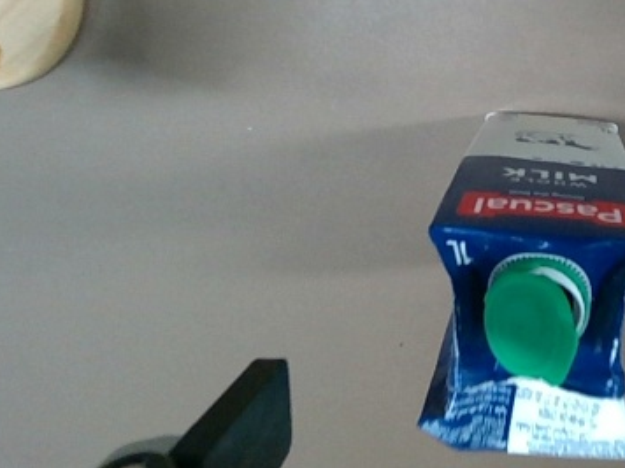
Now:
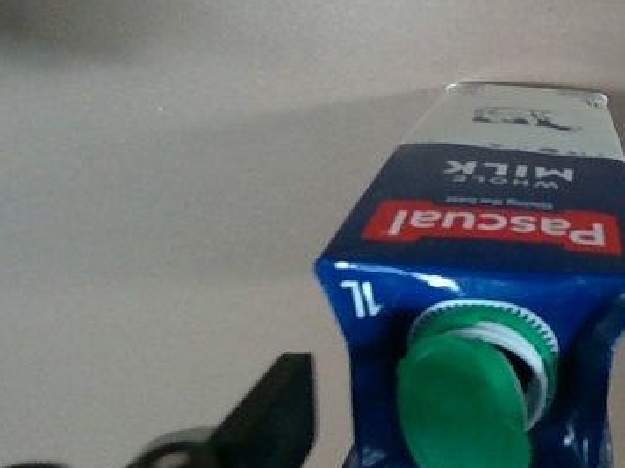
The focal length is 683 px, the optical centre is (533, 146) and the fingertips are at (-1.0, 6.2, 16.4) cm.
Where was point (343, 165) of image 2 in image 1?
[398, 178]
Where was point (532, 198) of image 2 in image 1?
[569, 193]
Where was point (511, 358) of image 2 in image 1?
[562, 288]
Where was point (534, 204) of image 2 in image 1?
[571, 196]
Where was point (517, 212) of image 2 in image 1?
[560, 201]
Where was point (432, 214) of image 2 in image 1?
[502, 201]
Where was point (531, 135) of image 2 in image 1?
[562, 152]
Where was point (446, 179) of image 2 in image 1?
[506, 179]
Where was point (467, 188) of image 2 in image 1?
[522, 185]
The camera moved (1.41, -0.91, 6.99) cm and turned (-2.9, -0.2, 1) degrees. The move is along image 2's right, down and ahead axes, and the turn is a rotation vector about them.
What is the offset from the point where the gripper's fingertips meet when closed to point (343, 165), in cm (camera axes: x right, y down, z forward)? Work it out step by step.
Same point in image 1: (398, 178)
Lens distortion: small
With the camera's turn undone = (398, 178) rotated by (2.9, 0.2, -1) degrees = (401, 146)
Shift in x = 401 − 343 = 58 px
Pixels from centre = 401 − 533 = -132 px
Depth = (focal length × move right − pixels from centre × move ahead) ÷ shift = (683 × 1.41 − (-132) × 6.99) ÷ 58 = (963.03 − (-922.68)) ÷ 58 = 1885.71 ÷ 58 = 32.5 cm
Right of the camera = (x − centre x) × depth ÷ focal length = (343 − 533) × 32.5 ÷ 683 = -9.0 cm
Down from the camera = (y − centre y) × depth ÷ focal length = (165 − 146) × 32.5 ÷ 683 = 0.9 cm
Offset = (right, down, depth) − fingertips = (-9.0, 0.9, 32.5) − (-1.0, 6.2, 16.4) = (-8.0, -5.3, 16.1) cm
Is that point where the fingertips would close? no
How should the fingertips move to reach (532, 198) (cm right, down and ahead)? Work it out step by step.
Same point in image 1: (569, 193)
Lens distortion: small
With the camera's turn undone = (569, 193) rotated by (2.9, 0.2, -1) degrees = (572, 158)
Shift in x = 572 − 532 = 40 px
Pixels from centre = 572 − 533 = 39 px
Depth = (focal length × move right − pixels from centre × move ahead) ÷ shift = (683 × 1.41 − 39 × 6.99) ÷ 40 = (963.03 − 272.61) ÷ 40 = 690.42 ÷ 40 = 17.3 cm
Right of the camera = (x − centre x) × depth ÷ focal length = (532 − 533) × 17.3 ÷ 683 = 0.0 cm
Down from the camera = (y − centre y) × depth ÷ focal length = (198 − 146) × 17.3 ÷ 683 = 1.3 cm
Offset = (right, down, depth) − fingertips = (0.0, 1.3, 17.3) − (-1.0, 6.2, 16.4) = (1.0, -4.9, 0.9) cm
Is that point where the fingertips would close? no
